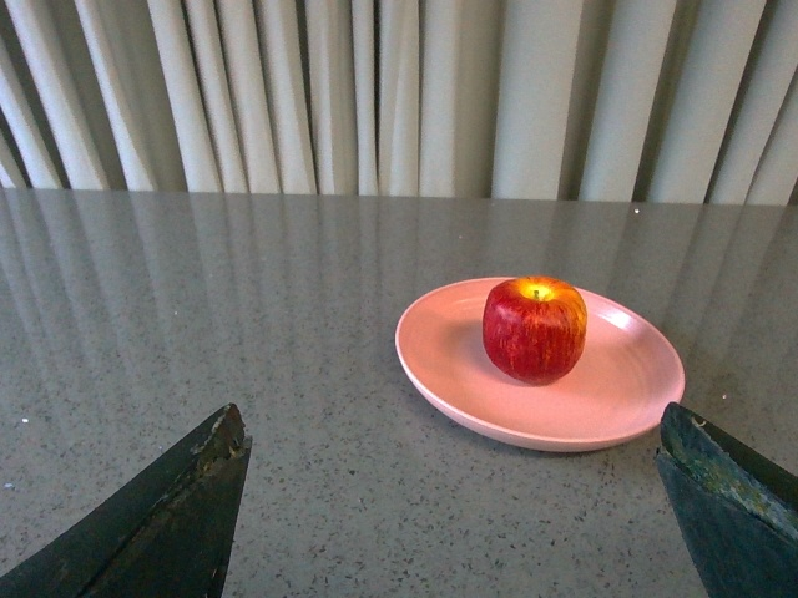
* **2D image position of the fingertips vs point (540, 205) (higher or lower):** Lower.
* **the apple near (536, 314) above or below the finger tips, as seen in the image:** Above.
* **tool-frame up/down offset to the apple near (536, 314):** Down by 9 cm.
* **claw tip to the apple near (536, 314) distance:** 22 cm.
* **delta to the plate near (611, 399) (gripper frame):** Right by 13 cm, down by 15 cm, forward by 18 cm.
